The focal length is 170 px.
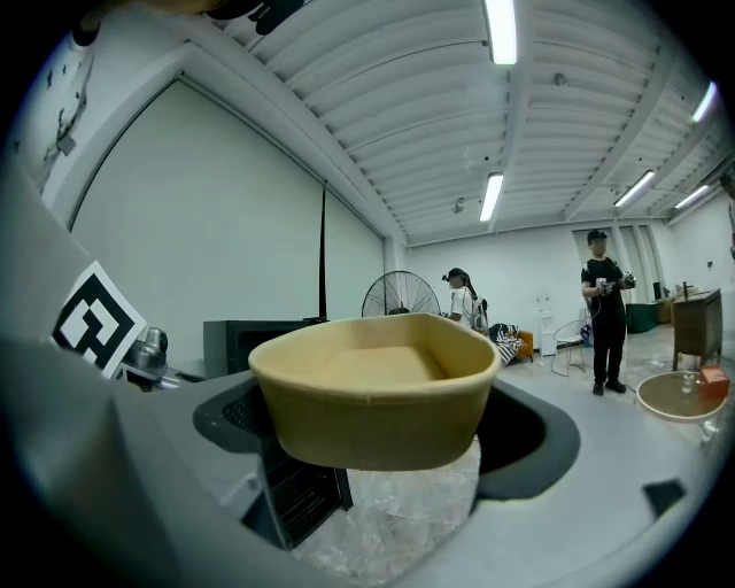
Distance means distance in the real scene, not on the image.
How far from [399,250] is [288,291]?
2833mm

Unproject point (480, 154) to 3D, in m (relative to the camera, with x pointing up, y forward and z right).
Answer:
(1.735, 1.663, 1.400)

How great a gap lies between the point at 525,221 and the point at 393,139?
10.549 feet

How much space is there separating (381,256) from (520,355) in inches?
125.29

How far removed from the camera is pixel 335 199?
2.048 metres

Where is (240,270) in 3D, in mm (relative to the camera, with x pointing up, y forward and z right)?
(122, 937, -818)

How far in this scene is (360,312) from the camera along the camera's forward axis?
2248 millimetres

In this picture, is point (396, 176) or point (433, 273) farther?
point (433, 273)

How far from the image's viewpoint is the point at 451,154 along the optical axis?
174.6 cm

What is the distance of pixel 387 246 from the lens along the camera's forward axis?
346.2cm

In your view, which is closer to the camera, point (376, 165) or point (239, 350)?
point (239, 350)

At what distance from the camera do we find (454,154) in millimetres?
1740

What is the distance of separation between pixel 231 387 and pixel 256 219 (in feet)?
4.502

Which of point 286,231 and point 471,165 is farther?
point 471,165

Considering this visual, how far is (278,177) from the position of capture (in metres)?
1.255

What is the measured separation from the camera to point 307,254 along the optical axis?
1.508 metres

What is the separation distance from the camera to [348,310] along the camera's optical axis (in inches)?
79.01

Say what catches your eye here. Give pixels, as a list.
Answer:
- container [373,384]
